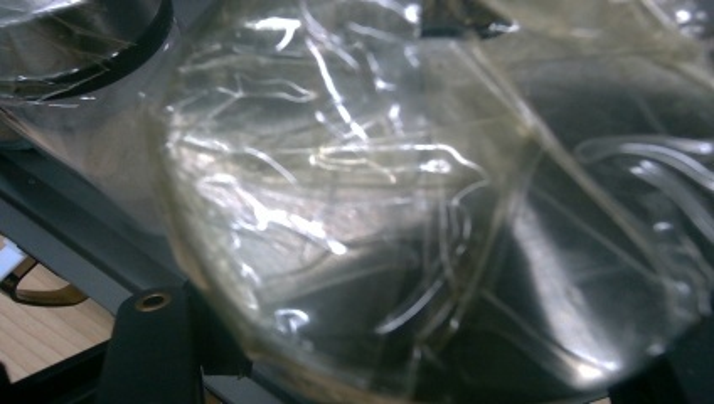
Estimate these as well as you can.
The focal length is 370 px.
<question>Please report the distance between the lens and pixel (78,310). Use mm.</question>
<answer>It's 256 mm away.</answer>
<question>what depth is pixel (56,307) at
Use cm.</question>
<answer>25.6 cm, roughly.</answer>
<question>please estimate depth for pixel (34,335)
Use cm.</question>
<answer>Somewhere near 24.7 cm.</answer>
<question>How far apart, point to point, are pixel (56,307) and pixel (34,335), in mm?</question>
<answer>approx 20 mm</answer>
